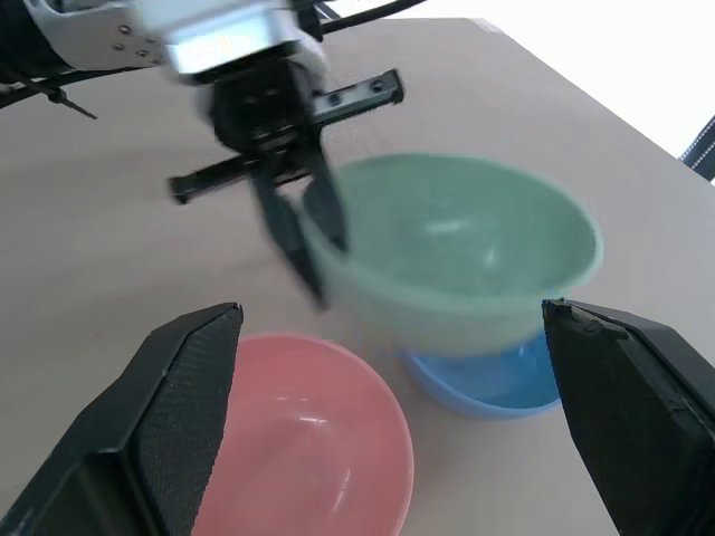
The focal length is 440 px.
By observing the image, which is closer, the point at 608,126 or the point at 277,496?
the point at 277,496

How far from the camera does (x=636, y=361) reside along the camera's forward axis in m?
0.069

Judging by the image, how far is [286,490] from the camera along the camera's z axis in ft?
0.810

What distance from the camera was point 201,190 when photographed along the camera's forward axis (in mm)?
218

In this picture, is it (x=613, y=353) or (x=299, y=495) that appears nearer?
(x=613, y=353)

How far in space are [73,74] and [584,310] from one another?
30.1cm

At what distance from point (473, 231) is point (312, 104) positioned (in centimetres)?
12.7

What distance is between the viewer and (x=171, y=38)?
160 millimetres

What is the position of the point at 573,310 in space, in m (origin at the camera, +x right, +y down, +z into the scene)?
(0.045, 0.009, 0.089)

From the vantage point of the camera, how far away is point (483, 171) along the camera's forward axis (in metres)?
0.255

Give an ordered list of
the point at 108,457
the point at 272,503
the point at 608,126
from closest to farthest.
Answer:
the point at 108,457, the point at 272,503, the point at 608,126

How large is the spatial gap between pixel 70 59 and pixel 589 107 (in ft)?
2.209

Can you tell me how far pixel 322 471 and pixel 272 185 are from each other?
166mm

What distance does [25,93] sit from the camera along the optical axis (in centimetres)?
26.8

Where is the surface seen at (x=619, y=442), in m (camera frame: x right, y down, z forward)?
(0.044, 0.029, 0.072)

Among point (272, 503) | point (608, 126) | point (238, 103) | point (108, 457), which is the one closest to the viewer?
point (108, 457)

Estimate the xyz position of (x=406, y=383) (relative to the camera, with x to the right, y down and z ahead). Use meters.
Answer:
(0.036, 0.077, 0.293)

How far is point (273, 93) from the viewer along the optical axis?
7.23 inches

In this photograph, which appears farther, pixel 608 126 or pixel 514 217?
pixel 608 126

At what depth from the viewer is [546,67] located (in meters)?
0.724

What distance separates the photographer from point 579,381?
0.278ft

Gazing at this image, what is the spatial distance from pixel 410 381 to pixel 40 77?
292 millimetres

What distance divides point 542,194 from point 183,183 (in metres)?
0.189
